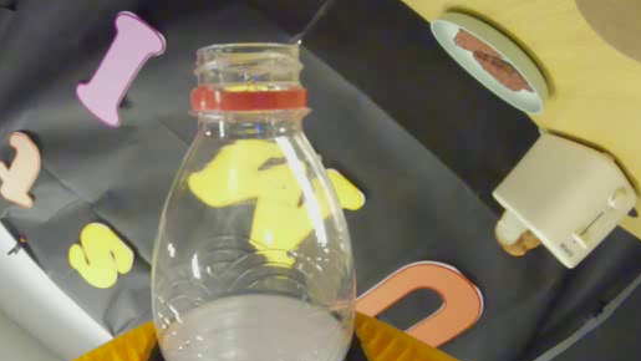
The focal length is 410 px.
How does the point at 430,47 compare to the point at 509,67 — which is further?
the point at 430,47

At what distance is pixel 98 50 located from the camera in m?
0.86

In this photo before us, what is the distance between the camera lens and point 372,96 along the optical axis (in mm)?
785

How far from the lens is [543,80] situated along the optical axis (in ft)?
1.56

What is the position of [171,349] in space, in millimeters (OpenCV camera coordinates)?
(-41, 57, 104)

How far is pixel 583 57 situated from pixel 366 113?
1.676ft

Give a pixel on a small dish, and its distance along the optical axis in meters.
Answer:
[489, 61], 0.557 meters

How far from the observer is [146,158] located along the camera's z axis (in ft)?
3.15

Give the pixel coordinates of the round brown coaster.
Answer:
(629,18)

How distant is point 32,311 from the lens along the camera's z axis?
122.6cm

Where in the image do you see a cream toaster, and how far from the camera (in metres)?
(564, 198), 0.506 metres

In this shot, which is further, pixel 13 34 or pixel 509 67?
pixel 13 34

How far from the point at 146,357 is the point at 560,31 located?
41.1 centimetres

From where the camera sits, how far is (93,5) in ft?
2.67

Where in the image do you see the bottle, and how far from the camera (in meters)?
(253, 276), 0.100 meters

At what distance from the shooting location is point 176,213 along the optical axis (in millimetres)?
102

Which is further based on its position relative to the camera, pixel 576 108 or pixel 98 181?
pixel 98 181

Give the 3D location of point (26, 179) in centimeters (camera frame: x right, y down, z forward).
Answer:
(-94.0, 1.3, 107.5)

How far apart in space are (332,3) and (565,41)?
528 millimetres

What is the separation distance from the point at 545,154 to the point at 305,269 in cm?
65.9

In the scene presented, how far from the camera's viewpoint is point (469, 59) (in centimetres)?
60.7
